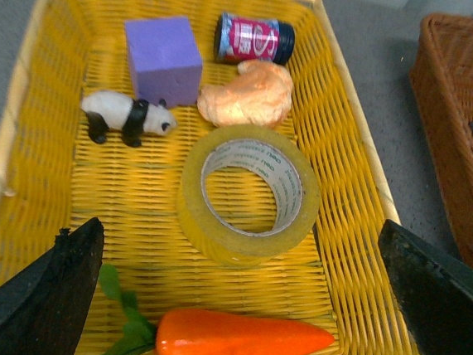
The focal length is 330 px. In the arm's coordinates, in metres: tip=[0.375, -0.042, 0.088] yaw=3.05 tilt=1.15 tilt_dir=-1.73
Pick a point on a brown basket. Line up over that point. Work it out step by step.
Brown basket: at (442, 70)
Going straight down, the gripper lands at: (184, 325)
Error right in the image: about 0.257 m
Error up in the image: about 0.248 m
Image right, in the arm's axes = (cos(yaw), sin(yaw)) = (cos(3.05), sin(3.05)) = (-0.996, 0.091)
Image up, in the arm's axes = (-sin(yaw), cos(yaw)) = (-0.091, -0.996)
Move = error right * image right + error up * image up = 0.257 * (-0.996, 0.091) + 0.248 * (-0.091, -0.996) = (-0.279, -0.224) m
Goal = tip + move = (0.375, -0.042) + (-0.279, -0.224) = (0.096, -0.266) m
Distance to move = sqrt((-0.279)^2 + (-0.224)^2) = 0.358 m
Lined up already (within 0.02 m)? 0.358 >= 0.02, so no
